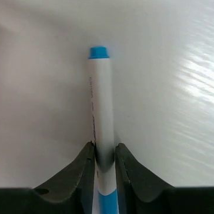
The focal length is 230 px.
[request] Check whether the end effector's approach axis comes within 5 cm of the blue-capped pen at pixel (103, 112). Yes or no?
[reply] yes
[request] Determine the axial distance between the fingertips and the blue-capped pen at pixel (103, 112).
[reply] 0.005 m
